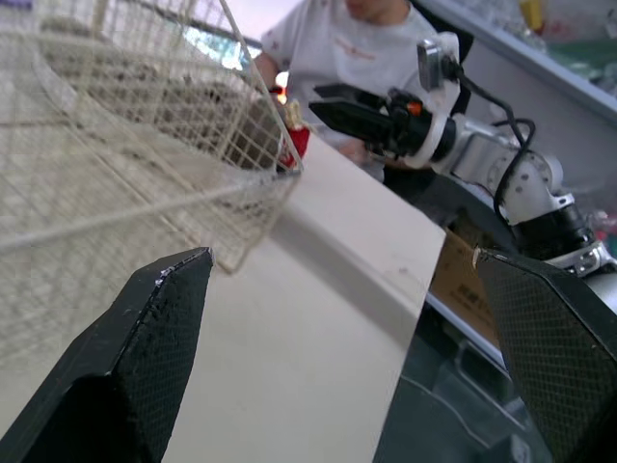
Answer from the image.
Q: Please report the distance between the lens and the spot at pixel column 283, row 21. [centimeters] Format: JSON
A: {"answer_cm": 103}
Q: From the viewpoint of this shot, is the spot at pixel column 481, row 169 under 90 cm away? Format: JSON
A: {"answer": true}
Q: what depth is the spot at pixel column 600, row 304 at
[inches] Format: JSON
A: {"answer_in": 3}
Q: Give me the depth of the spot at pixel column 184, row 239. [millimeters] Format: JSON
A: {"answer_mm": 316}
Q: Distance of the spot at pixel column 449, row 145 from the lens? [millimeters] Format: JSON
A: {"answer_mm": 363}
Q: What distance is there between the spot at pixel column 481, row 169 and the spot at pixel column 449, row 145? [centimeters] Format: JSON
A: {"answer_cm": 4}
